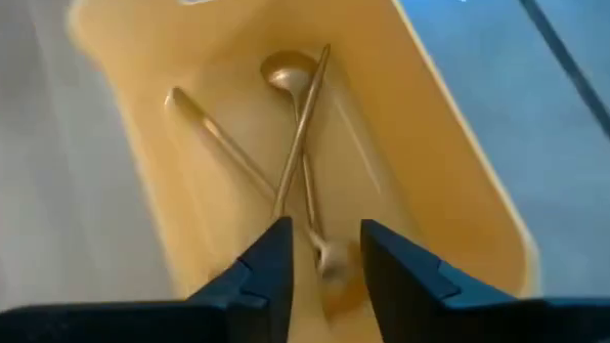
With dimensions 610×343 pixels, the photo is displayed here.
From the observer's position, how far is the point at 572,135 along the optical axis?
0.778ft

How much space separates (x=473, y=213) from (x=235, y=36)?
0.165 m

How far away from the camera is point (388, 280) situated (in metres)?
0.079

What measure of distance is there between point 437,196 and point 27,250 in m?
0.231

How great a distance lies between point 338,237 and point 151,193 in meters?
0.114

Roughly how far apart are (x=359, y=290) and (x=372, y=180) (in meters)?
0.066

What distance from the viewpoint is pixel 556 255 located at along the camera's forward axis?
212mm

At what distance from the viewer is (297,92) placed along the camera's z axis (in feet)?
0.709

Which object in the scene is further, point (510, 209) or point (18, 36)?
point (18, 36)

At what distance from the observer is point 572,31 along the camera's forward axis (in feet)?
0.866

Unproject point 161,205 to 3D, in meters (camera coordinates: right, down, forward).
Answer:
(-0.086, 0.020, 0.197)

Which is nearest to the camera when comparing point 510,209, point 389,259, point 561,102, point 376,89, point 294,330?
point 389,259

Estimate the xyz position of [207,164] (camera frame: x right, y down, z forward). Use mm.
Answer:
(-60, -4, 203)

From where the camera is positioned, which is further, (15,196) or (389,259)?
(15,196)

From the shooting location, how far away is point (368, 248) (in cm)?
9.1

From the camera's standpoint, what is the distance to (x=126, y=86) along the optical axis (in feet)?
0.531

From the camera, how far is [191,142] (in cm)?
20.5

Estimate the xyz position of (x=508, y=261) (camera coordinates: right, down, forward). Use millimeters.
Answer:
(89, 39, 144)

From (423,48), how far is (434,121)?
0.114 ft

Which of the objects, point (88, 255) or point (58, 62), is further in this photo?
point (58, 62)

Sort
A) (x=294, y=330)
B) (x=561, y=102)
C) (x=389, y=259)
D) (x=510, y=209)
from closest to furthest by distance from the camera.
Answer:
(x=389, y=259) → (x=510, y=209) → (x=294, y=330) → (x=561, y=102)

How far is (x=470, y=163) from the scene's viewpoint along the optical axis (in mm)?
151

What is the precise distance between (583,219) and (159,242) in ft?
0.898
